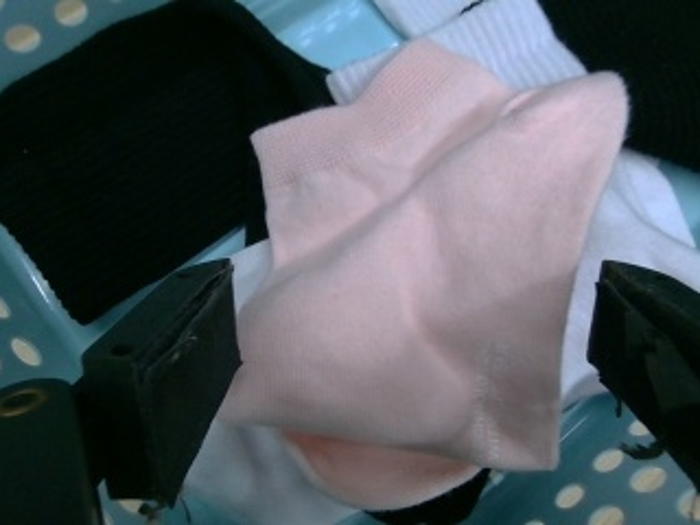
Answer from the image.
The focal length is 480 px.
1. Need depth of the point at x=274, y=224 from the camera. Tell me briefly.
Its depth is about 0.130 metres.
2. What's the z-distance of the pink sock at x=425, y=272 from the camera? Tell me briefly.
Somewhere near 0.112 metres.
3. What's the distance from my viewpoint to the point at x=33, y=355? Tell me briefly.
That's 0.125 metres.
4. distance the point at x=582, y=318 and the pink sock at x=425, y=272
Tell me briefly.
~0.053 metres
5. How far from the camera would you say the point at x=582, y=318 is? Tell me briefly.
It's 0.131 metres away.
